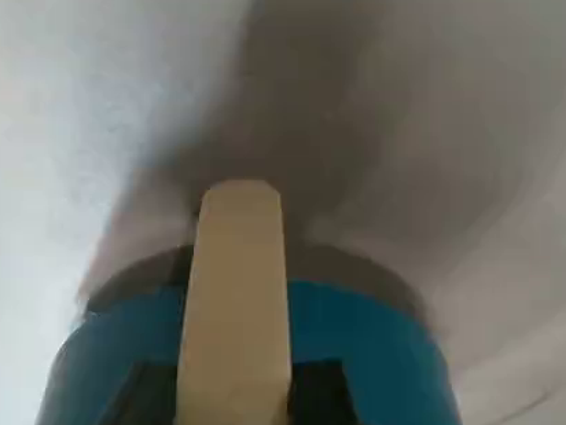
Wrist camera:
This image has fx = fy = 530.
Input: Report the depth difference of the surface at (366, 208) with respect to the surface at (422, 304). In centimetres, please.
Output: -5.0 cm
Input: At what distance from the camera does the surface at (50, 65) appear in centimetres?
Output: 19.4 cm
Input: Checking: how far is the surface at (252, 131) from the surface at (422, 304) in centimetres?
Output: 14.7 cm
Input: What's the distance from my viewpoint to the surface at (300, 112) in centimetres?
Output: 21.1 cm
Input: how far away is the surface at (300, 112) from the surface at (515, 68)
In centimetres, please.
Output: 8.3 cm
